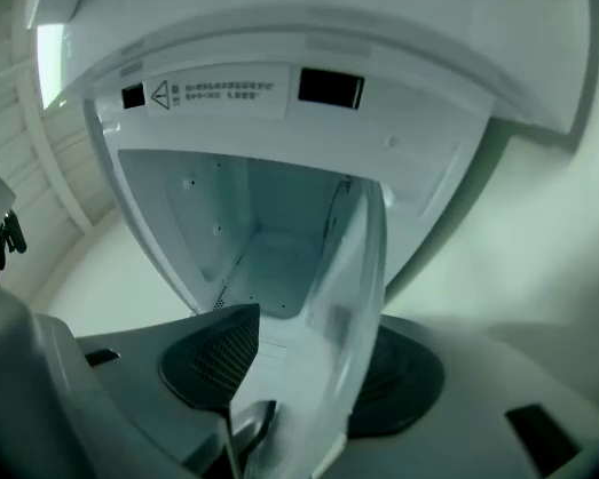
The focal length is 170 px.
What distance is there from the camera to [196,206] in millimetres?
193

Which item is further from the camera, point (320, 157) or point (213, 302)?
point (213, 302)

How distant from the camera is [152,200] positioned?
0.125m

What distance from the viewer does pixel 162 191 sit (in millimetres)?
133

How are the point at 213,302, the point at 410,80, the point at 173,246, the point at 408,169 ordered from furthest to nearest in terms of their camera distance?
the point at 213,302 > the point at 173,246 > the point at 408,169 > the point at 410,80

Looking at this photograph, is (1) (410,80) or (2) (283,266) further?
(2) (283,266)

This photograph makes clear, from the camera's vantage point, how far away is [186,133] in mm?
65

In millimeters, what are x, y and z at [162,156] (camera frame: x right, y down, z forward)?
(-122, -71, 119)

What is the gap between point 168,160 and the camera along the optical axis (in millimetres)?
129

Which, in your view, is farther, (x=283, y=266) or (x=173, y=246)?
(x=283, y=266)

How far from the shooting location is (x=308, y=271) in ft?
1.231

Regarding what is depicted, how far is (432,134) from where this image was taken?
1.76 inches

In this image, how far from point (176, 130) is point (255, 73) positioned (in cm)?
5.0

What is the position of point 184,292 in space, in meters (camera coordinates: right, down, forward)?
(-0.154, 0.073, 0.209)

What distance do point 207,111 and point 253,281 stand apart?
0.324 m

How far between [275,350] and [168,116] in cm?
32.4

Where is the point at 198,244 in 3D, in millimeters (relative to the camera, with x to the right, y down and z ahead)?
(-133, 8, 213)

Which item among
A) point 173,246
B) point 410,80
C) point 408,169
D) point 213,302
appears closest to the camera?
point 410,80

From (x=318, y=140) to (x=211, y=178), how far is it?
0.668 feet

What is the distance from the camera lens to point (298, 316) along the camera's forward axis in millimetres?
305

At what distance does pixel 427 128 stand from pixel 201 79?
0.088 meters

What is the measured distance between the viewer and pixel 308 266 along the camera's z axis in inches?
15.03

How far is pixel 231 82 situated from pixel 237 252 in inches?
13.01
